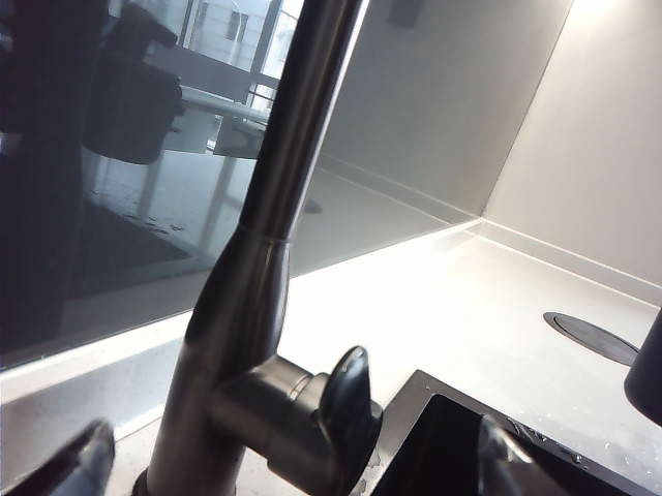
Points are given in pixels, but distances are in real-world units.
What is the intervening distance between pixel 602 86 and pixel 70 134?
4.119ft

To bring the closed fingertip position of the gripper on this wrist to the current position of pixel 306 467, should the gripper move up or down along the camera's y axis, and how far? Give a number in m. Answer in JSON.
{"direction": "down", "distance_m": 0.045}

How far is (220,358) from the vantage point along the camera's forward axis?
0.640ft

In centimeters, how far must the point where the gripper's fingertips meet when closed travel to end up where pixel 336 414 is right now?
2.7

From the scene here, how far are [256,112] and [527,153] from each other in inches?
43.47

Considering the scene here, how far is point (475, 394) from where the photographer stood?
0.441 metres

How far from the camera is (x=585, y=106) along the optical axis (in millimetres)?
1166

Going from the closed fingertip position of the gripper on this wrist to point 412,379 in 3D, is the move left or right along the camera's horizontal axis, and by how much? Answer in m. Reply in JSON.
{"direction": "right", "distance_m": 0.074}

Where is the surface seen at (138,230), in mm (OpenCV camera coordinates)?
(-108, -10, 252)

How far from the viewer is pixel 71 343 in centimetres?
23.6

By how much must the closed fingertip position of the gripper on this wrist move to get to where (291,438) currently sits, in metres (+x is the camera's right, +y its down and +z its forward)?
(-0.009, 0.035, 0.087)

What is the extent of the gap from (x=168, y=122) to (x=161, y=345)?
12.2cm

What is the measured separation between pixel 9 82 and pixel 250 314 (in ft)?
0.404

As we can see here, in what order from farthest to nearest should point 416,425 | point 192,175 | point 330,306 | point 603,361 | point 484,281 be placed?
point 484,281
point 603,361
point 330,306
point 416,425
point 192,175

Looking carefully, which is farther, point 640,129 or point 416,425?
point 640,129

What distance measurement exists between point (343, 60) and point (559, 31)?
123.0 centimetres

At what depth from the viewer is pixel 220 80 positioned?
10.38 inches

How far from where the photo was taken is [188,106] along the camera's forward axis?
25.1 cm

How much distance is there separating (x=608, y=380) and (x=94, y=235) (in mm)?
602

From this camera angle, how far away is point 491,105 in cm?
90.2

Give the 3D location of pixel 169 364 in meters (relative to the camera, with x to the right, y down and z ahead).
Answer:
(-0.099, 0.067, 0.274)

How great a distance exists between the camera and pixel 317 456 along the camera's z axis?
17.6cm

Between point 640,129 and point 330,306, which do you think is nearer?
point 330,306

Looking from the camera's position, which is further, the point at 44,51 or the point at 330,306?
the point at 330,306

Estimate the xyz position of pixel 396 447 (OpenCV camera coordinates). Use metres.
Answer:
(0.039, 0.135, 0.320)

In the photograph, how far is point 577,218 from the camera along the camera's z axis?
1.205 m

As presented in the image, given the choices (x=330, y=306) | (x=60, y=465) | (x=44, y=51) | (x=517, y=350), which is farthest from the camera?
(x=517, y=350)
